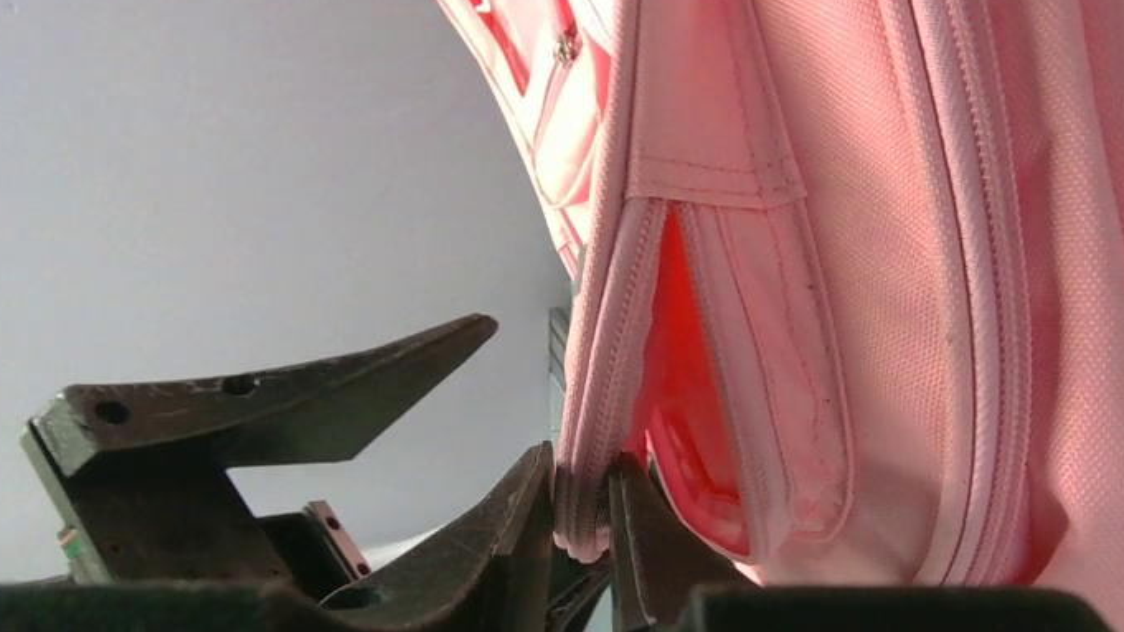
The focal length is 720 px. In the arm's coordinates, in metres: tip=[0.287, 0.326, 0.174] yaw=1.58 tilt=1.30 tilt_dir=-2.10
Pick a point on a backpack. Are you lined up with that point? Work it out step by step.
Backpack: pixel (1050, 307)
Where the gripper would land if lowered straight down: (681, 444)
Offset right in the picture: about 0.049 m
Offset up in the picture: about 0.041 m
Picture right, in the arm's axes = (cos(yaw), sin(yaw)) = (cos(1.58), sin(1.58)) = (-0.009, 1.000)
Picture up, in the arm's axes = (-sin(yaw), cos(yaw)) = (-1.000, -0.009)
Move = offset right * picture right + offset up * picture up = 0.049 * (-0.009, 1.000) + 0.041 * (-1.000, -0.009) = (-0.041, 0.049) m
Target = tip + move = (0.287, 0.326) + (-0.041, 0.049) = (0.246, 0.375) m
Length of the move = sqrt((-0.041)^2 + 0.049^2) = 0.064 m
Lined up (within 0.02 m)? 0.064 >= 0.02, so no
